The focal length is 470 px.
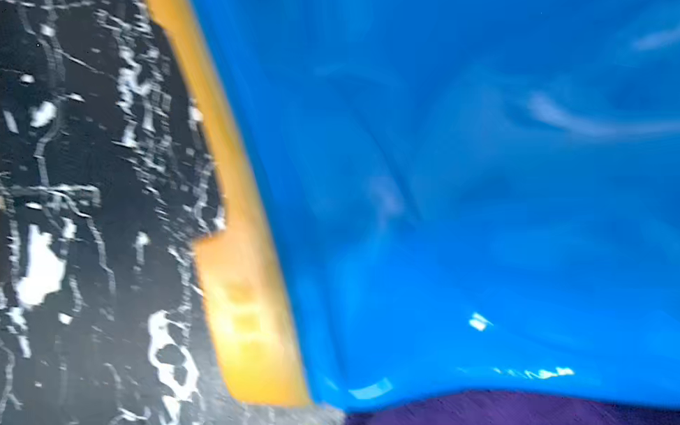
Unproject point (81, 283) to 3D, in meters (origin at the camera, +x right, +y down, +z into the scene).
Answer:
(-0.134, 0.035, 0.246)

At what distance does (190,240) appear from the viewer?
0.227 metres

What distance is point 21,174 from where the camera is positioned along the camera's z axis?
24.7 cm

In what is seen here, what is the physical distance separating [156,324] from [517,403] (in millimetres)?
173

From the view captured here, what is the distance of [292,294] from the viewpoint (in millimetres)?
142

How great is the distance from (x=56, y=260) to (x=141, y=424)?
9.2 centimetres

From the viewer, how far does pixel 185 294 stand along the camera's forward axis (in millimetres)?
231

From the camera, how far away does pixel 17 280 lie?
0.256 m

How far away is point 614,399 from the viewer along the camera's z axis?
0.151 meters

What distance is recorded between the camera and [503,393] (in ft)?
0.548

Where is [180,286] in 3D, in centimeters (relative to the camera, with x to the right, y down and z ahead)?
(-7.8, 3.4, 23.1)

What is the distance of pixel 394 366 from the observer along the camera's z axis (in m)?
0.147

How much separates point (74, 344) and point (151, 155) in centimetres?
10.8

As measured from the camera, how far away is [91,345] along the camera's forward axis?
249 millimetres

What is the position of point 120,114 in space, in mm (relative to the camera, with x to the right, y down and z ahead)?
(-104, -43, 229)
